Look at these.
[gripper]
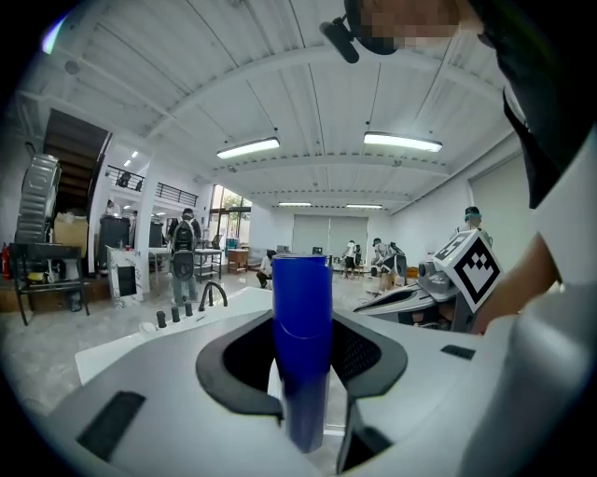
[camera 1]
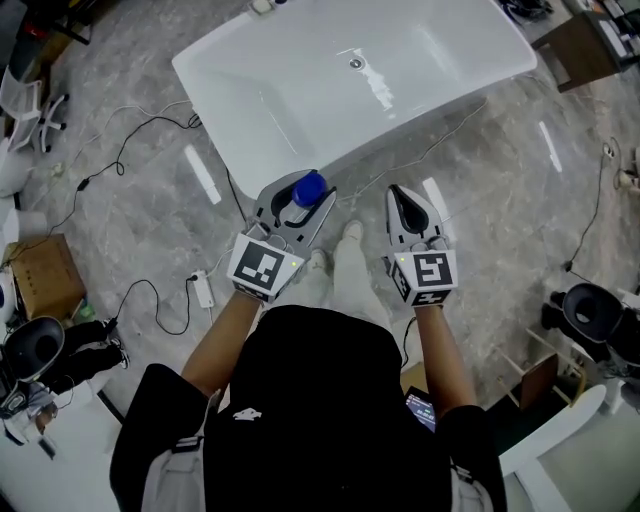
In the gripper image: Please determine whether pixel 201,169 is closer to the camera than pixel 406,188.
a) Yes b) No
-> a)
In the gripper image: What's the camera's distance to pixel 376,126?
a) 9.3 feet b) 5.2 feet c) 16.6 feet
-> b)
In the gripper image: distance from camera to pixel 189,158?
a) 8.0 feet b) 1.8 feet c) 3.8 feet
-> a)
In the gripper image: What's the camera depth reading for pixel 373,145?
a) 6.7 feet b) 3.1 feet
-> a)
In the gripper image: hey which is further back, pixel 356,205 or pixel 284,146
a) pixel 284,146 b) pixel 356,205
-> b)
